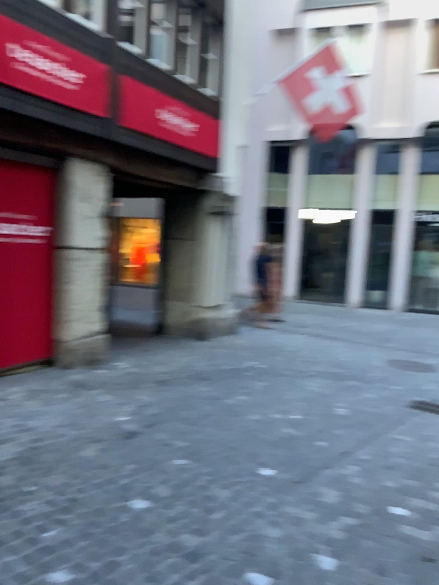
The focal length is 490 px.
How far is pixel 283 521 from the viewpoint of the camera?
2.61m

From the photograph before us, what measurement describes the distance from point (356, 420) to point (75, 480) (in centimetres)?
268

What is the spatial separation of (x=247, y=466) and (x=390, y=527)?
987 millimetres

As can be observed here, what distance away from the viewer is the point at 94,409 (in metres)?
4.11

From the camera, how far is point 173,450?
3.41 metres

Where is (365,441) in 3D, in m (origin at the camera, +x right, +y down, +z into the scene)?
(1.20, 1.26, 4.00)

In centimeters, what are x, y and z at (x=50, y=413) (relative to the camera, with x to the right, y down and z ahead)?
(-134, 102, 391)

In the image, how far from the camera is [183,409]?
14.3ft

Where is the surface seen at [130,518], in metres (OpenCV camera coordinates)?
(-0.45, 1.18, 2.48)

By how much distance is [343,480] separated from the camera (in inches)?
126

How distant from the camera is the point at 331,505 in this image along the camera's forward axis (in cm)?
284

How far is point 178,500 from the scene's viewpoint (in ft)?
8.91

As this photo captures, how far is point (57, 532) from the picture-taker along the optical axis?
2.31 meters

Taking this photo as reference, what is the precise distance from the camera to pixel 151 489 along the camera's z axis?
9.23 ft
